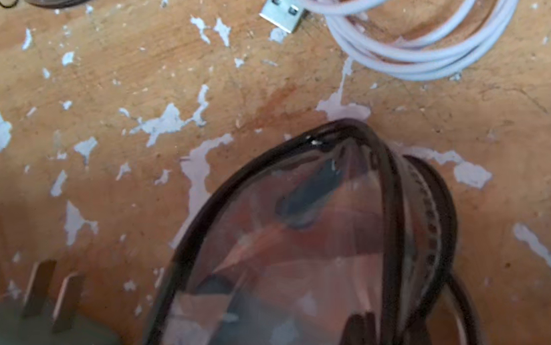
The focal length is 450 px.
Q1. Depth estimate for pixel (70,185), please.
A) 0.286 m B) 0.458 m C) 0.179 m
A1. C)

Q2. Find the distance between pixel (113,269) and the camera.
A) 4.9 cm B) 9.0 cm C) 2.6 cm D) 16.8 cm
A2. D)

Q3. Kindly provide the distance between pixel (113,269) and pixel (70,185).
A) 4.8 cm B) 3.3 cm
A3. B)

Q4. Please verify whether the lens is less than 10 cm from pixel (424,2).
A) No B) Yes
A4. A)

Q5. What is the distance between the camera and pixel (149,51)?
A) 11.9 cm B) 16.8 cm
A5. B)

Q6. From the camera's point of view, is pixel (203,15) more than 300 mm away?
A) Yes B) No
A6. B)

